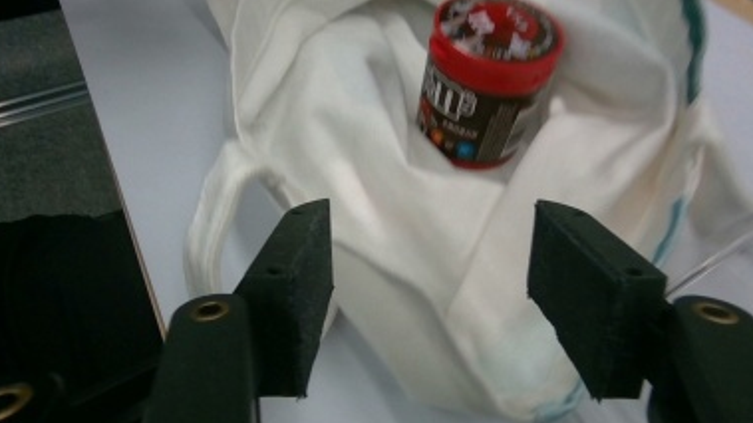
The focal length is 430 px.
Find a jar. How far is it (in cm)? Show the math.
Pixel: (489, 80)
Endpoints: (427, 62), (536, 99)
Size in pixels = √((536 − 427)² + (99 − 62)²) = 115 px
True size ≈ 5.7 cm
Distance = focal length × true size ÷ size in pixels = 430 × 5.7 ÷ 115 = 21.3 cm
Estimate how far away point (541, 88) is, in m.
0.210
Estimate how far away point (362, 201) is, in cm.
19.2
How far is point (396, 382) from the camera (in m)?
0.183
